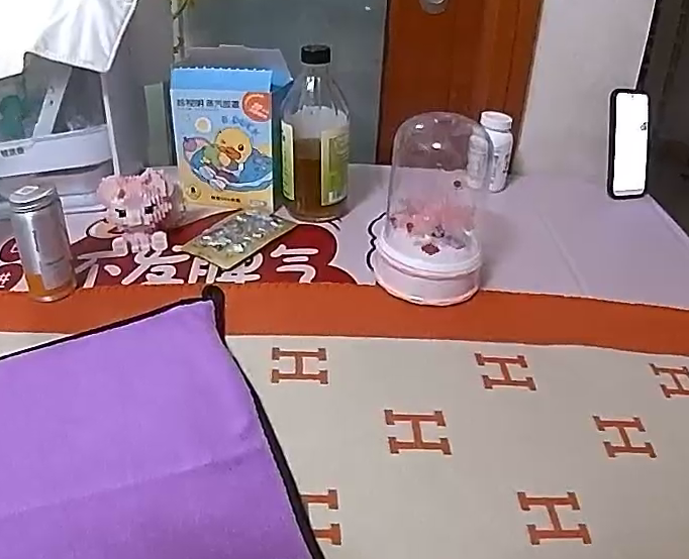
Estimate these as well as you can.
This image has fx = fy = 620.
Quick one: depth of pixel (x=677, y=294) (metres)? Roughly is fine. 0.65 m
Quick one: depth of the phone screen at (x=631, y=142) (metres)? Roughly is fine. 0.81 m
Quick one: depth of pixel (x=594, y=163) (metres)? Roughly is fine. 0.87 m
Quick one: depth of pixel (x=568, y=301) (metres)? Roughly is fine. 0.61 m
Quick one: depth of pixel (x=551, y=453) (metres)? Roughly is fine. 0.44 m
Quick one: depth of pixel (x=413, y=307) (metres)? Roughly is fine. 0.59 m
